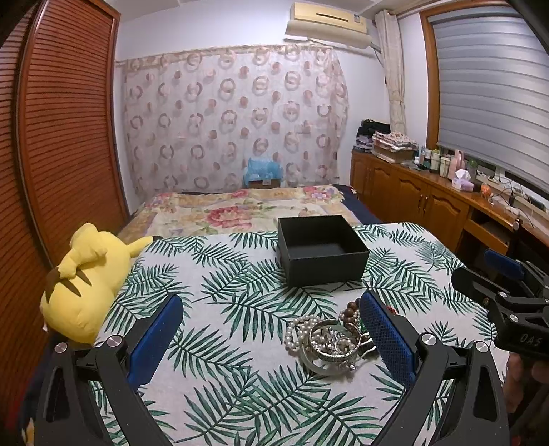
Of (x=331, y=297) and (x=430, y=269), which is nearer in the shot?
(x=331, y=297)

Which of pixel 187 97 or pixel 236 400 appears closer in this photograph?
pixel 236 400

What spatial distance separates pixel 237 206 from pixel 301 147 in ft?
3.811

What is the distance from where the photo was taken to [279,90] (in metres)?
1.882

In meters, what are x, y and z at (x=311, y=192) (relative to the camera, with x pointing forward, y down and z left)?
(1.561, -0.220, -0.263)

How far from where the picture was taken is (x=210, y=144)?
78.67 inches

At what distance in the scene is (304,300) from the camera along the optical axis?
1.001ft

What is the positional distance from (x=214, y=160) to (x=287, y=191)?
0.944 metres

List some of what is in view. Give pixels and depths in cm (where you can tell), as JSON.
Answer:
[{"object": "bed", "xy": [243, 207], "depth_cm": 135.3}, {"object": "yellow plush toy", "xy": [84, 280]}]

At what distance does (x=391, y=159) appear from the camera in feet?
5.401

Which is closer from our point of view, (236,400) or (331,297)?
(236,400)

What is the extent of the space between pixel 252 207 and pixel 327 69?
1695 mm

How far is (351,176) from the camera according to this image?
2354 mm

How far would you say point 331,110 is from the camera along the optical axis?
199.8 cm

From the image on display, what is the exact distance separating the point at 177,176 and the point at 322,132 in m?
1.547

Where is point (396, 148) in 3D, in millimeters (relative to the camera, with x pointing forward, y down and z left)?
(1536, -623, -997)

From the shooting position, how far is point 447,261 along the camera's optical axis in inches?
14.35

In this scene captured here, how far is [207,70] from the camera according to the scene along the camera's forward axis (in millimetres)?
1670
